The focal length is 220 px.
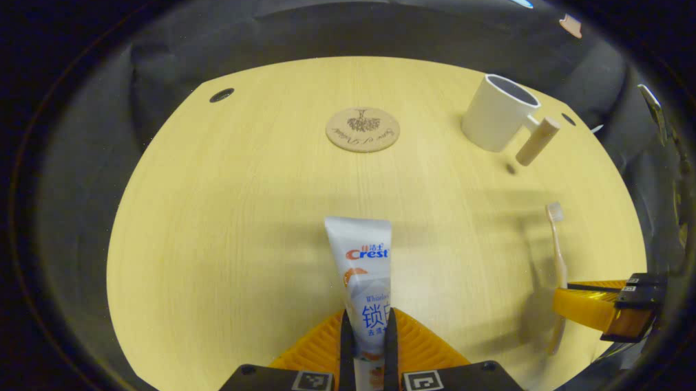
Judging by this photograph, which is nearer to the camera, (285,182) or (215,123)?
(285,182)

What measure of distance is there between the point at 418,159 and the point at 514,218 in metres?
0.146

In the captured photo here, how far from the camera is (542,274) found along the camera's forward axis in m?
0.164

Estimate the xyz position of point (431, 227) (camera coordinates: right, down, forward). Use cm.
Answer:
(8.3, 3.6, 20.6)

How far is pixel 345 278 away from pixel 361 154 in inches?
7.47

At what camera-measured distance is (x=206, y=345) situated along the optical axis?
0.450ft

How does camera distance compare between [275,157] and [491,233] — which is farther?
[275,157]

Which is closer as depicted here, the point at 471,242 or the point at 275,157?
the point at 471,242

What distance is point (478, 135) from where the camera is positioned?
26.2cm

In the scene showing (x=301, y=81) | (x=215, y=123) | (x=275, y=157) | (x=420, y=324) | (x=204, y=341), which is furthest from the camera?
(x=301, y=81)

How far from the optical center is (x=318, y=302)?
16.7cm

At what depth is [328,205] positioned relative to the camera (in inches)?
8.78

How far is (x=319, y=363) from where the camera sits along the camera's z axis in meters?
0.070

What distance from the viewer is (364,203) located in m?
0.223

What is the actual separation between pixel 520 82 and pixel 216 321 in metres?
0.931

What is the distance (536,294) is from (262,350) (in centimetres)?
29.2

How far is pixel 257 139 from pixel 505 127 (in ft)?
1.097

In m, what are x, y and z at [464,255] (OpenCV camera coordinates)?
(0.115, 0.065, 0.188)

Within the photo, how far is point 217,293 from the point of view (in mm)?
171

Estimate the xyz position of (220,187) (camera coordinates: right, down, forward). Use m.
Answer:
(-0.159, -0.015, 0.244)

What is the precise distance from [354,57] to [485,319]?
647 millimetres

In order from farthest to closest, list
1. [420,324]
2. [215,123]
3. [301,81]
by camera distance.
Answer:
[301,81], [215,123], [420,324]

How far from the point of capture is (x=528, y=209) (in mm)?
215
